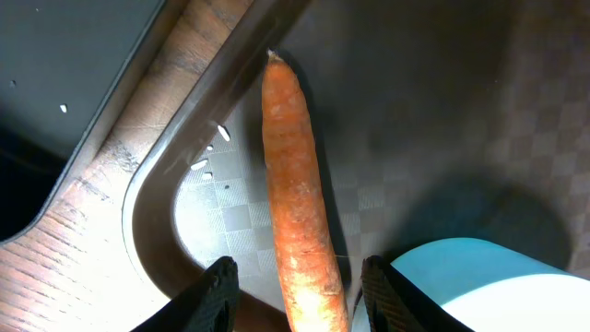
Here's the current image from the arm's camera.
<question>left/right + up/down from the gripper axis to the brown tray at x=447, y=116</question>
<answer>right 6.8 centimetres / up 3.4 centimetres</answer>
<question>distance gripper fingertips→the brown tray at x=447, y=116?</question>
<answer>9.6 centimetres</answer>
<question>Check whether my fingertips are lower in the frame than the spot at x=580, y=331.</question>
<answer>no</answer>
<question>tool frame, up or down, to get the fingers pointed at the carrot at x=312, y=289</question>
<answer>down</answer>
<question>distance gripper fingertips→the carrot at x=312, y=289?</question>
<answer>3.1 centimetres</answer>
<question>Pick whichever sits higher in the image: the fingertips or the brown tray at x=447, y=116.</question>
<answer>the brown tray at x=447, y=116</answer>
